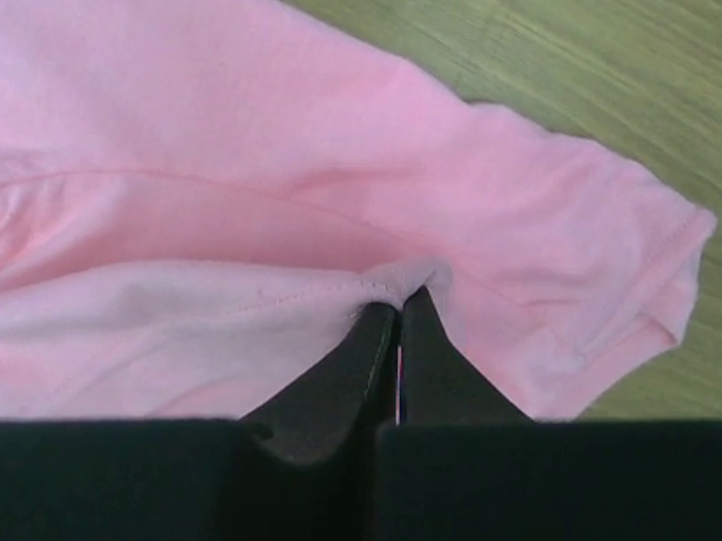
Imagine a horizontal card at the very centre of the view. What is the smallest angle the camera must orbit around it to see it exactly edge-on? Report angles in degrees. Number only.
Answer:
74
